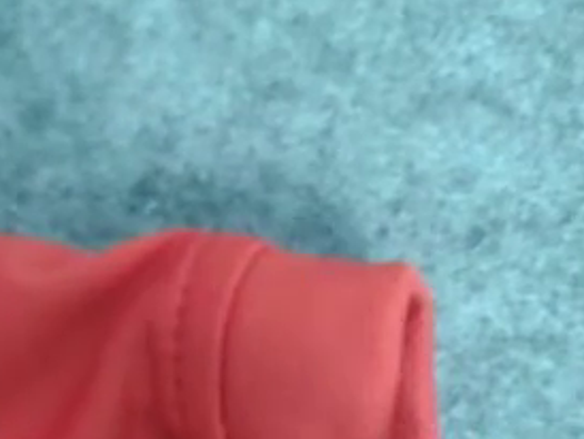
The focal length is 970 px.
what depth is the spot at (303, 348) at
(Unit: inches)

Roughly 4.7 inches.

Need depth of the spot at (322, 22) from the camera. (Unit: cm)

The depth is 14.8 centimeters.

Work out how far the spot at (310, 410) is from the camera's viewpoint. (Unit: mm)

That's 120 millimeters.

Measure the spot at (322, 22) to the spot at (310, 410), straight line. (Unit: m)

Straight line: 0.060 meters.

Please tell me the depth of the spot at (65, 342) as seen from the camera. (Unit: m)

0.126 meters or so.

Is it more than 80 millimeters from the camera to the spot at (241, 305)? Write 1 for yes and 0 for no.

1

